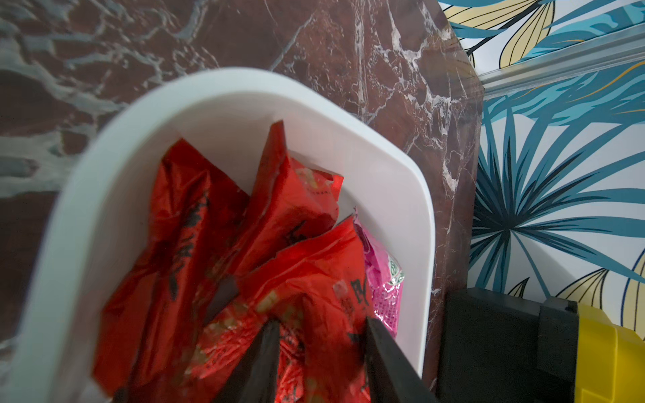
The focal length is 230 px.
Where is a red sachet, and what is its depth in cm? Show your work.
Position in the image: (155, 307)
Edge pixels: (135, 263), (213, 294)
Apparent span = √((213 - 135)² + (294 - 263)²) = 84 px
True span ≈ 3.2 cm
Depth = focal length · true span / apparent span = 230 · 3.2 / 84 = 8.8 cm
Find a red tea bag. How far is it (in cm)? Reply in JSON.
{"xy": [292, 212], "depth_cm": 8.7}
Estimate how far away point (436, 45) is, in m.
0.28
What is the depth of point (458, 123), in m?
0.35
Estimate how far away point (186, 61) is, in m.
0.11
